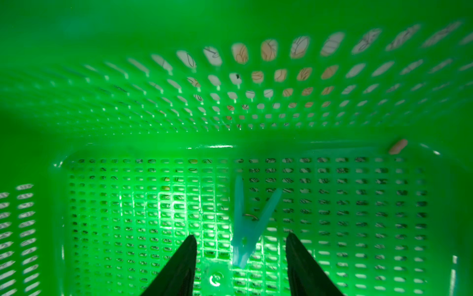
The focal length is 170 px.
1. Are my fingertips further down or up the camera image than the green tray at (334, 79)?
down
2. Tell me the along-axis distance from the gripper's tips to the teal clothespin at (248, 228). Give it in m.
around 0.025 m
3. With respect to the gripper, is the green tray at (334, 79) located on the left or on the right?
right
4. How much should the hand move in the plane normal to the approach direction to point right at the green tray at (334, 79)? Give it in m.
0.039 m right, then 0.081 m up
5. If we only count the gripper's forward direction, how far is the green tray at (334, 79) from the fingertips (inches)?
around 0.4 in
